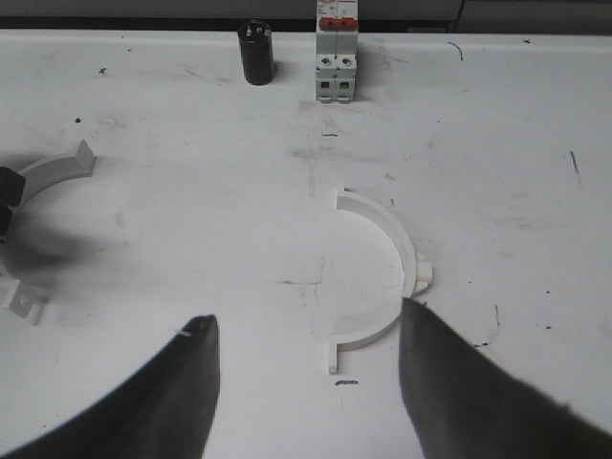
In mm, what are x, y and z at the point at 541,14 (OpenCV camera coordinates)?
(239, -204, 477)

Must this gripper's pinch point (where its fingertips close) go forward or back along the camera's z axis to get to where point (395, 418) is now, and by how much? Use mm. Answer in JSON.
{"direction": "forward", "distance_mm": 192}

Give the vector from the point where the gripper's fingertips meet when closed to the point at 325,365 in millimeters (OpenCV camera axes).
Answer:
(13, 70, 210)

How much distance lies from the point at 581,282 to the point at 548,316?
0.04m

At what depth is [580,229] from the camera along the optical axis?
0.37 meters

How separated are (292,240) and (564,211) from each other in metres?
0.22

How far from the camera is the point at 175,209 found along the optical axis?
1.278ft

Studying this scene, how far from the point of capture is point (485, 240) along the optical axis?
1.213 feet

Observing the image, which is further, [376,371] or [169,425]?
[376,371]

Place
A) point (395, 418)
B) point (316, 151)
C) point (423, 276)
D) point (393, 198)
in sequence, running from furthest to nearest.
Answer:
1. point (316, 151)
2. point (393, 198)
3. point (423, 276)
4. point (395, 418)

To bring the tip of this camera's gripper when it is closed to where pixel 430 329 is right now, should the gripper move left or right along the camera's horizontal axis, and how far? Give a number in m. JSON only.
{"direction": "right", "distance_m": 0.024}

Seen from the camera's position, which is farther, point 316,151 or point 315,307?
point 316,151

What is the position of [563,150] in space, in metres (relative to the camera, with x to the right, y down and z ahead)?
(0.226, -0.059, 0.411)

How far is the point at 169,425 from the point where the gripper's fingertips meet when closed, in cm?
4.5

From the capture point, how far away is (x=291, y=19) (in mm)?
498

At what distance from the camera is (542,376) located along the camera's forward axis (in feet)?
1.04

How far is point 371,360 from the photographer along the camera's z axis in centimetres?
32.7

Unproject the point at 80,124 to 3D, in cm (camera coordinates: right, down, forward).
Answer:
(-20.5, -8.6, 43.7)

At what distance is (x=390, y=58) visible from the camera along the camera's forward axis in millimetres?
472

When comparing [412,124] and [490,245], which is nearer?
[490,245]

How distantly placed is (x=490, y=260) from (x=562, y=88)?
0.669 feet

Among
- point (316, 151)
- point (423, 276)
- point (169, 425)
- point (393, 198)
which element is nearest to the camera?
point (169, 425)

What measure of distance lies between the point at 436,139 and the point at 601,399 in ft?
0.76

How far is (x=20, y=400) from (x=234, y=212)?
196 mm

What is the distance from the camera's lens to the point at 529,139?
1.372 feet

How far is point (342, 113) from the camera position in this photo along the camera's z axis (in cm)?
43.9

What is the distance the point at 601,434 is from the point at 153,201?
0.37 metres
